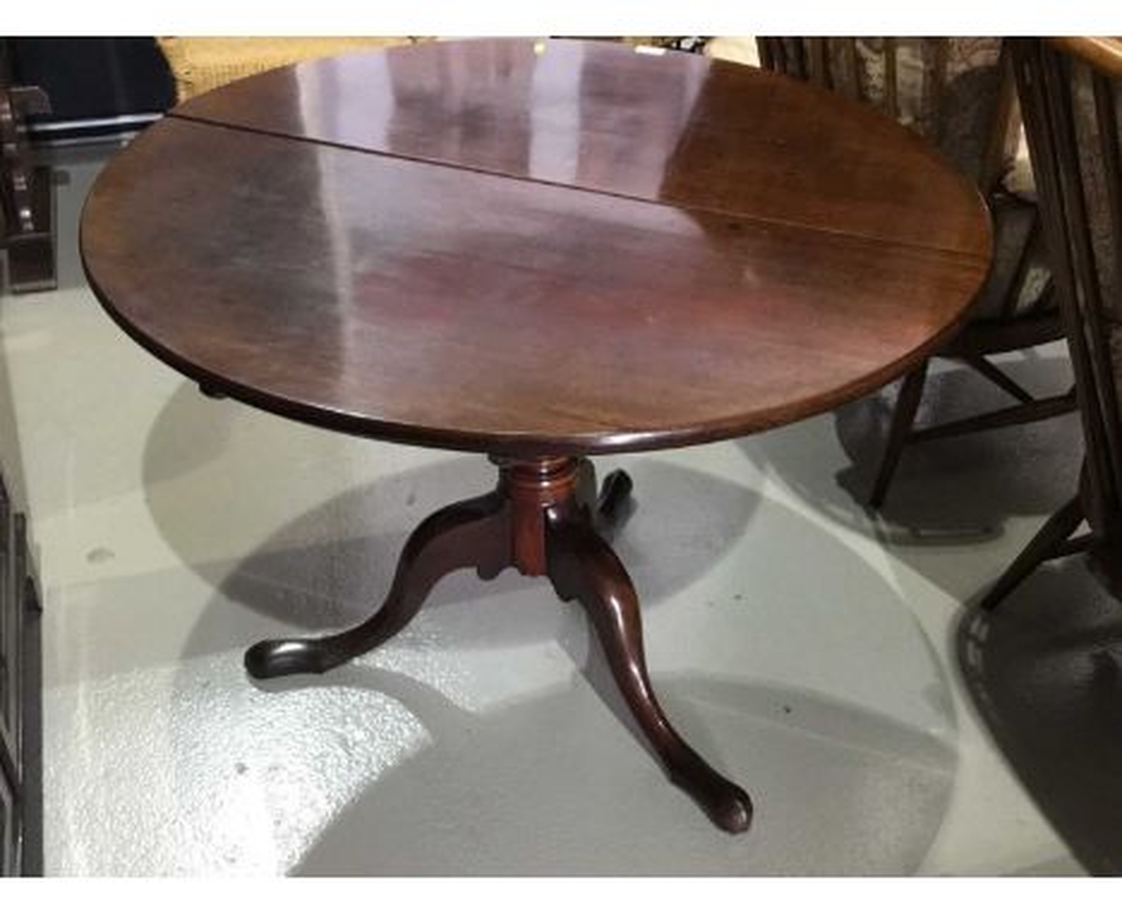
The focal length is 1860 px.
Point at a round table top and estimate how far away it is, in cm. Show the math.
Position in the image: (535, 243)
Opposite edges: (82, 236), (988, 257)
Apparent size = √((988 - 82)² + (257 - 236)²) = 906 px
True size ≈ 108.0 cm
Distance from the camera = focal length × true size / apparent size = 1860 × 108.0 / 906 = 221.7 cm
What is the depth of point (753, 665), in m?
2.798
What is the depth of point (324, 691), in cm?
274.4
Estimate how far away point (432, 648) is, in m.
2.822
